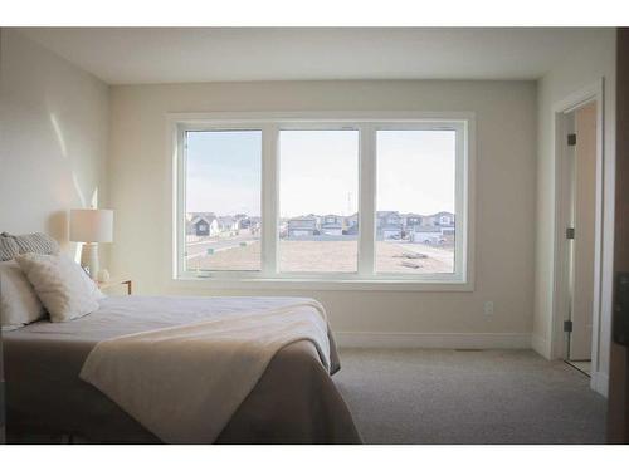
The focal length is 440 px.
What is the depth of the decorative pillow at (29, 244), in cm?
282.5
